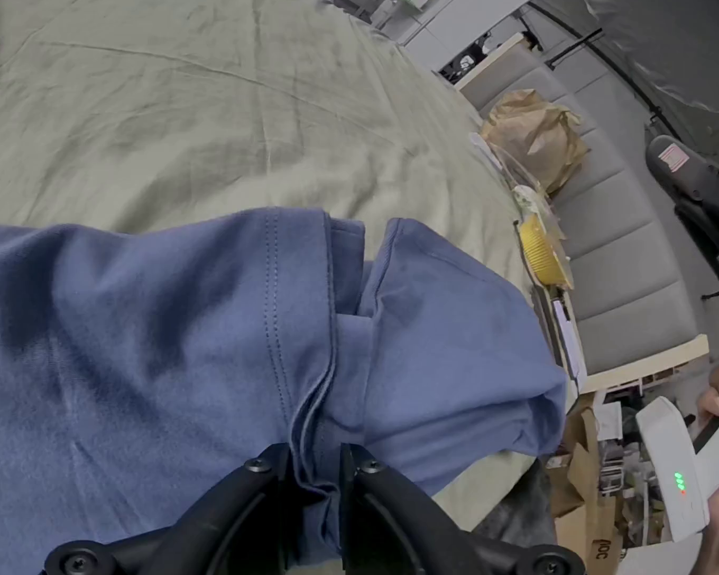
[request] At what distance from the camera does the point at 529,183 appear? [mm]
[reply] 651mm.
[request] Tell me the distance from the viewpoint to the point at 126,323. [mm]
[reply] 82mm.
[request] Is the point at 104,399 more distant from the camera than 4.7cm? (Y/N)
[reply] Y.
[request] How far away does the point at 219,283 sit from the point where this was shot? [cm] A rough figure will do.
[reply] 10cm.
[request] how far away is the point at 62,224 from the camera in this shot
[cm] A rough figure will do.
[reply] 8cm.
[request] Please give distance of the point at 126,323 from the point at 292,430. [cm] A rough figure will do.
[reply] 7cm.
